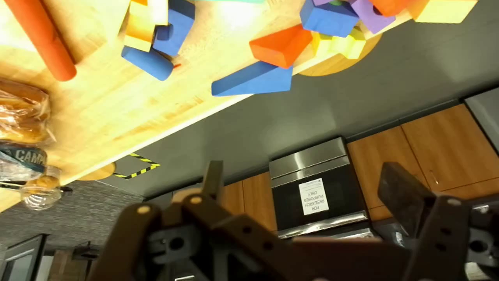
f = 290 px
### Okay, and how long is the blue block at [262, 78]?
14.1 centimetres.

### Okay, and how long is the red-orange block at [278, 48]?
9.5 centimetres.

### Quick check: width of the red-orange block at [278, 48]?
6.0 centimetres.

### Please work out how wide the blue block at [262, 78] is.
5.0 centimetres.

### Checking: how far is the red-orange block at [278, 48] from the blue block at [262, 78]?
6.7 centimetres.

